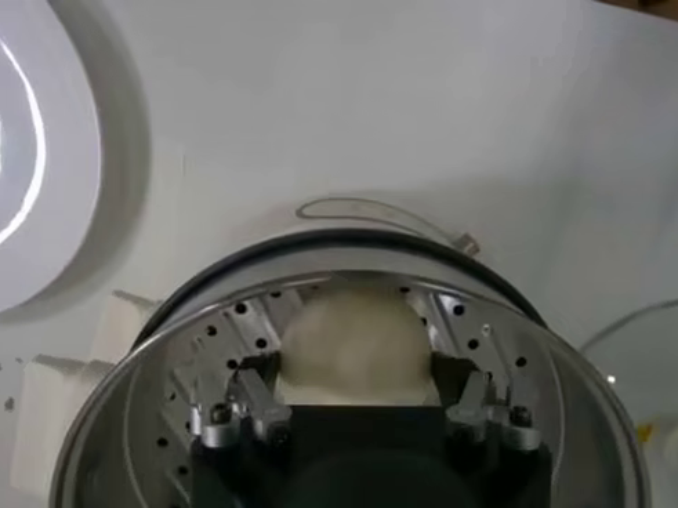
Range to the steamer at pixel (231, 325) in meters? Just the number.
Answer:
0.270
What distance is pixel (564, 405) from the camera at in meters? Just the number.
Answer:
0.281
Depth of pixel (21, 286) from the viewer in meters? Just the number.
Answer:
0.392
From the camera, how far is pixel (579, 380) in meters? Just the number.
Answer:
0.259
